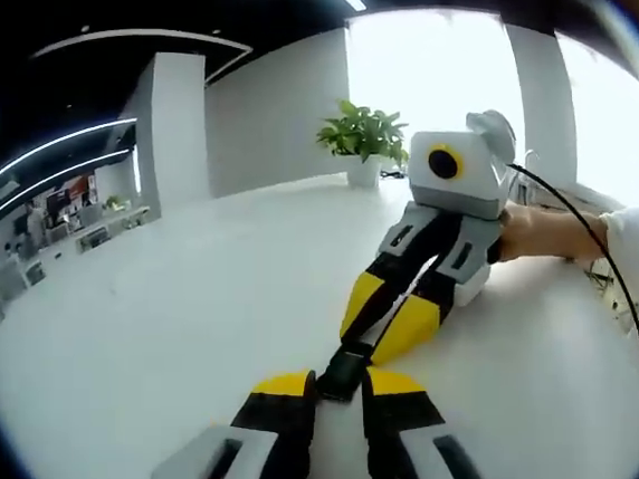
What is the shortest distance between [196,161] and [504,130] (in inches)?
118.94

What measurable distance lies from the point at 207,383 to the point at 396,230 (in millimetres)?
177

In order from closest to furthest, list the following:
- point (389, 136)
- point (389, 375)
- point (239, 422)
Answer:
point (239, 422)
point (389, 375)
point (389, 136)

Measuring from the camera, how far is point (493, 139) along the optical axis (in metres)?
0.123

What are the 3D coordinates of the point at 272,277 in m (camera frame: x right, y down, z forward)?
(-0.050, 0.039, 0.243)

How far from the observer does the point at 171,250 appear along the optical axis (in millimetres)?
361

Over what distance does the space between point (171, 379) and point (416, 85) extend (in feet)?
8.381

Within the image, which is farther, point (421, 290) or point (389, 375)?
point (421, 290)

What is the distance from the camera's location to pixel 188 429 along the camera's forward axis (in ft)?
0.264

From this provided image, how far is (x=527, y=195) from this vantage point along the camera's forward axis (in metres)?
1.335

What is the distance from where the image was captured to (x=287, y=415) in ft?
0.210

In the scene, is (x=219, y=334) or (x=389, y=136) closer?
(x=219, y=334)

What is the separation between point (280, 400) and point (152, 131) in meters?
2.915

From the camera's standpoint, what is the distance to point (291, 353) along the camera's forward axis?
14.0 cm

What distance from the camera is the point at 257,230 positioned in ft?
1.358

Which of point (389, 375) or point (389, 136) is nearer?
point (389, 375)

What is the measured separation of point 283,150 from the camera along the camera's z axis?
2.693 m

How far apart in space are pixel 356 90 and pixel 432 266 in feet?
8.439

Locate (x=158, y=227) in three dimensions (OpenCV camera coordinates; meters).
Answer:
(-0.477, -0.047, 0.580)

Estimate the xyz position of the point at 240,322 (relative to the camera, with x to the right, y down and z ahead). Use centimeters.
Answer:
(-6.4, 6.5, 17.4)

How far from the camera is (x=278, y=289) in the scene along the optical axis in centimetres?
21.8

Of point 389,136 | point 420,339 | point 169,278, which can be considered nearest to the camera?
point 420,339

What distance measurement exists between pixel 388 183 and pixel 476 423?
3.170 ft
